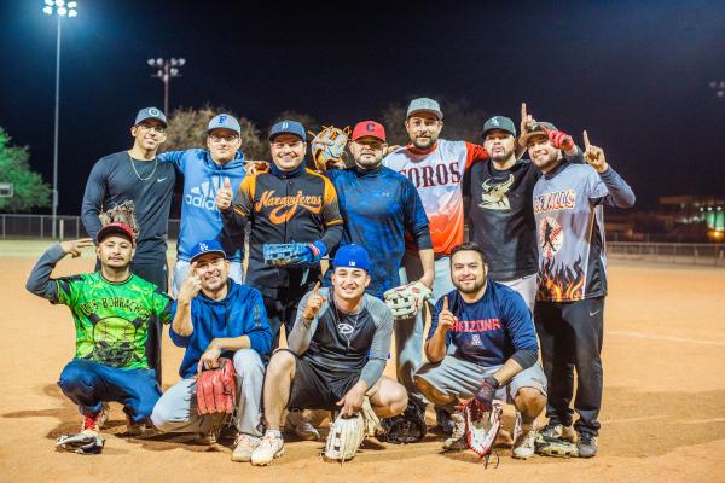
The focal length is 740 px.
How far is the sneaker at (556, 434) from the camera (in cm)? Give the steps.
Edge pixels: (537, 434), (575, 434)
Real size across the line of sight ~ 29.6 cm
Size in pixels = 575 - 537 = 38 px
Distance = focal length * real size / size in pixels = 740 * 29.6 / 38 = 576.4 cm
